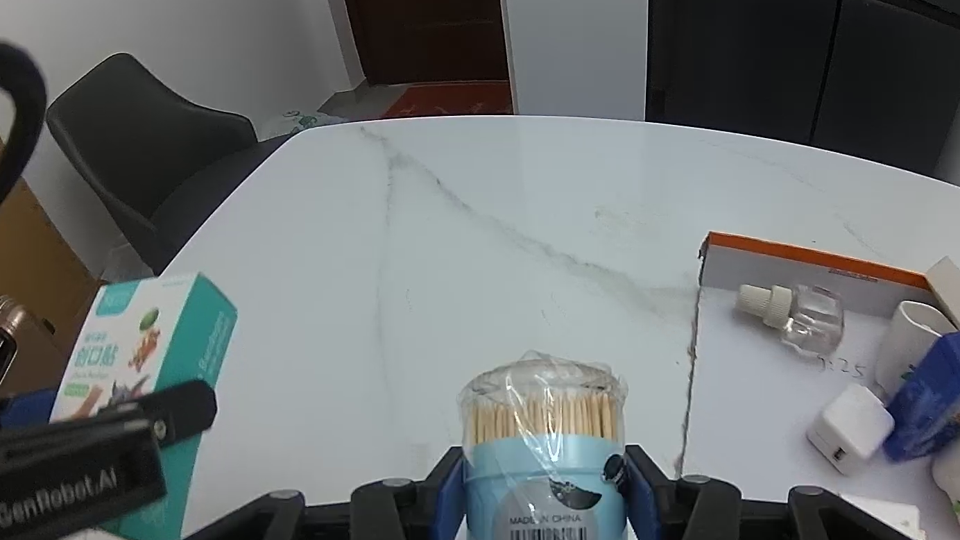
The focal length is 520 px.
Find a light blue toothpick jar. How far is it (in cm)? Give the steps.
Position in the image: (546, 474)
Edge pixels: (467, 478), (607, 477)
Apparent size = sqrt((607 - 467)^2 + (478 - 477)^2) = 140 px
Real size: about 3.3 cm
Distance from the camera = focal length * real size / apparent size = 520 * 3.3 / 140 = 12.3 cm
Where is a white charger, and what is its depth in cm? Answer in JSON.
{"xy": [845, 427], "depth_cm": 25.2}
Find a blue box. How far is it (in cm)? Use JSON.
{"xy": [949, 389], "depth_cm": 20.7}
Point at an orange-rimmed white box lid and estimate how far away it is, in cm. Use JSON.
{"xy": [746, 360], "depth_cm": 31.9}
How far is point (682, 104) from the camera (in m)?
1.21
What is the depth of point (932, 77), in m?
0.90
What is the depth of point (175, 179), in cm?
106.9
